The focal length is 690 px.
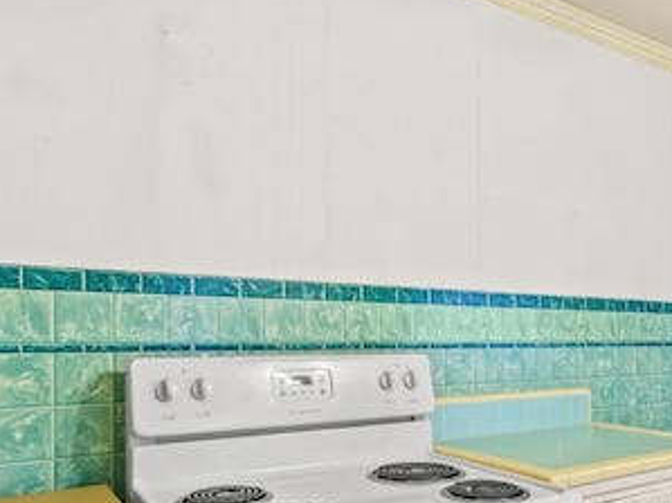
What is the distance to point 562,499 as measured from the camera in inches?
51.1

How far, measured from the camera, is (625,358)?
2.39 meters

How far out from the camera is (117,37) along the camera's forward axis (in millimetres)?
1681

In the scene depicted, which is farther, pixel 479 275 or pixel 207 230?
pixel 479 275

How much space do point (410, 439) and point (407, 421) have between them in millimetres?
47

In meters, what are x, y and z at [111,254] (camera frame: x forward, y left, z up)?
(1.62, 0.48, -0.02)

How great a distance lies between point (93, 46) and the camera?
5.43 feet

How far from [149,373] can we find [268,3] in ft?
3.19

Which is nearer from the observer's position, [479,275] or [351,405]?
[351,405]

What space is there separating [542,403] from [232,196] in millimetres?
1147

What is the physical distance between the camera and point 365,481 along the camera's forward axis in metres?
1.49

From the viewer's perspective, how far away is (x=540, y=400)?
2.10 m

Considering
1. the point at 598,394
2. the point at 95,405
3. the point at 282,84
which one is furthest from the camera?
the point at 598,394

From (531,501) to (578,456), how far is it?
0.39 m

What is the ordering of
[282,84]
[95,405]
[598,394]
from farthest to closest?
[598,394] → [282,84] → [95,405]

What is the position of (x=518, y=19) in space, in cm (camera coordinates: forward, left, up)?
(227, -60, 75)

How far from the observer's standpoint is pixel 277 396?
1.59 m

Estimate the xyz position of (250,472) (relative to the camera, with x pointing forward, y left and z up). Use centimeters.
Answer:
(154, 18, -50)

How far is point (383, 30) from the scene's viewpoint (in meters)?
2.01

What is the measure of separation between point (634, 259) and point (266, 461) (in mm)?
1638

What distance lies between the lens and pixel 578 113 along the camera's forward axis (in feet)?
7.79

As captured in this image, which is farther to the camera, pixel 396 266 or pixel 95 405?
pixel 396 266

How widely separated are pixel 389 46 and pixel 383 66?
0.07 m
